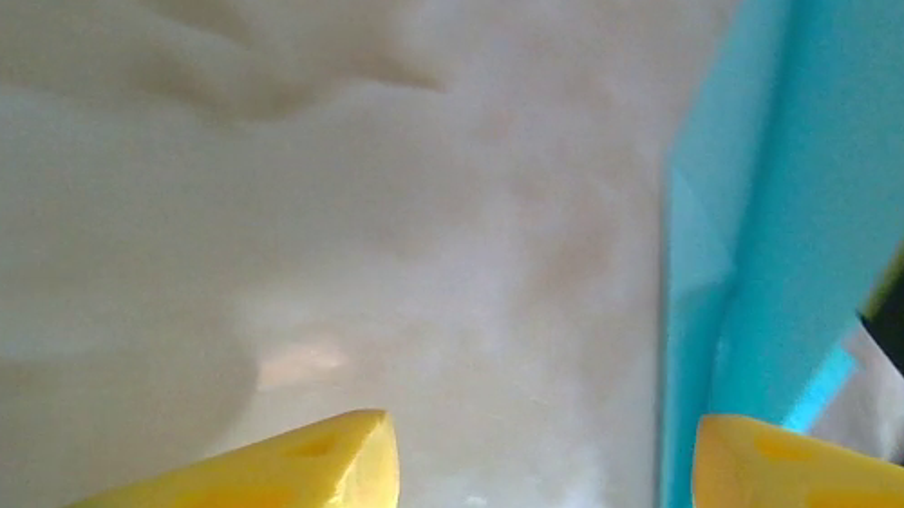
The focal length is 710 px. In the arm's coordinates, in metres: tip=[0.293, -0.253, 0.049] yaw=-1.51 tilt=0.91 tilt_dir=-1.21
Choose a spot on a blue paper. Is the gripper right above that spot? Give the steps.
Blue paper: pixel (863, 56)
Where the gripper would land: (381, 370)
Gap right in the image ≈ 0.140 m
Gap up in the image ≈ 0.049 m
Image right, in the arm's axes = (cos(yaw), sin(yaw)) = (cos(-1.51), sin(-1.51)) = (0.061, -0.998)
Image up, in the arm's axes = (-sin(yaw), cos(yaw)) = (0.998, 0.061)
Move = gap right × image right + gap up × image up = 0.140 × (0.061, -0.998) + 0.049 × (0.998, 0.061) = (0.057, -0.137) m
Goal = tip + move = (0.293, -0.253) + (0.057, -0.137) = (0.350, -0.390) m
Length of the move = √(0.057² + (-0.137)²) = 0.148 m
Lined up (within 0.02 m)? 0.148 ≥ 0.02, so no
